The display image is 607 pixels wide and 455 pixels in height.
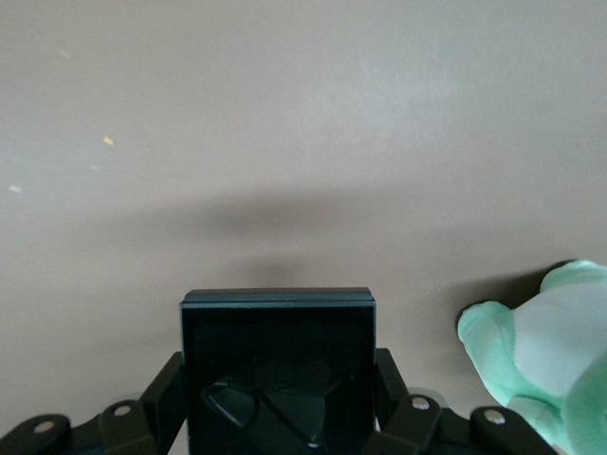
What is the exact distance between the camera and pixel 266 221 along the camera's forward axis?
0.262 metres

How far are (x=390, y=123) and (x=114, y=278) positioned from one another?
0.760 ft

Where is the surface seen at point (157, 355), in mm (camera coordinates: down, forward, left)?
(101, 289, 117)

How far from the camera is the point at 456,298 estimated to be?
265mm

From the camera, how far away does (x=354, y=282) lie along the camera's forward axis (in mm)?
267

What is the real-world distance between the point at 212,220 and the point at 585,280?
244 millimetres

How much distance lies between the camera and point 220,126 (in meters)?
0.251

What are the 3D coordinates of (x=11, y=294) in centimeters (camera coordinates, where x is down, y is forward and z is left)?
(5.1, 28.6, 23.1)

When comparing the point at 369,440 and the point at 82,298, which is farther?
the point at 82,298

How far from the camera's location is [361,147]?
248 mm

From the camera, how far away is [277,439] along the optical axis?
0.445 ft

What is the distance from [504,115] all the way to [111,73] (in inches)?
10.39

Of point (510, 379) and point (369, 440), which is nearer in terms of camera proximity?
point (369, 440)

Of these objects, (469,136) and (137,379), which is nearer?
(469,136)

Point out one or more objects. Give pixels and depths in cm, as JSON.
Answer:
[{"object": "green plush toy", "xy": [550, 360], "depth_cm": 17.7}]

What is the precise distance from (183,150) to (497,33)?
0.716 feet

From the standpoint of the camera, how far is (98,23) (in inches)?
9.52

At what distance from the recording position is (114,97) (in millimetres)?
251
